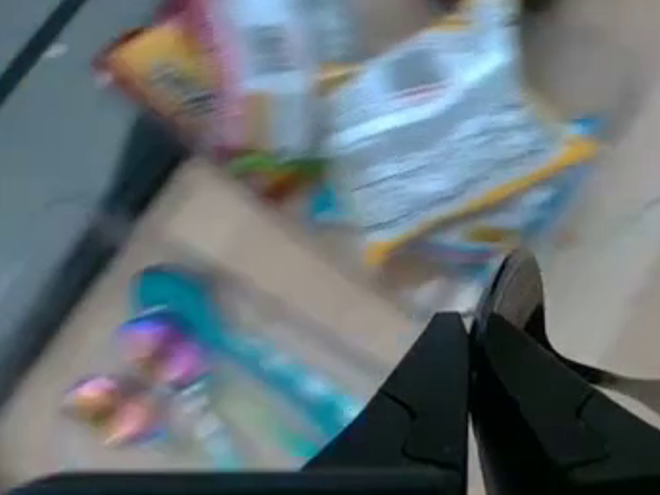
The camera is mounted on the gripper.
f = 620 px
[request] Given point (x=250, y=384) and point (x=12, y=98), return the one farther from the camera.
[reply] Point (x=12, y=98) is the more distant one.
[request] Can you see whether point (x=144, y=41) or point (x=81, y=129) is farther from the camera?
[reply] Point (x=81, y=129) is the farther one.
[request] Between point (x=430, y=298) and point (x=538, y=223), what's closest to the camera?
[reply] Pretty sure it's point (x=538, y=223).
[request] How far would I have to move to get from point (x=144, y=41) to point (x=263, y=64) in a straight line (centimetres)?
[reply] Roughly 6.0 cm.
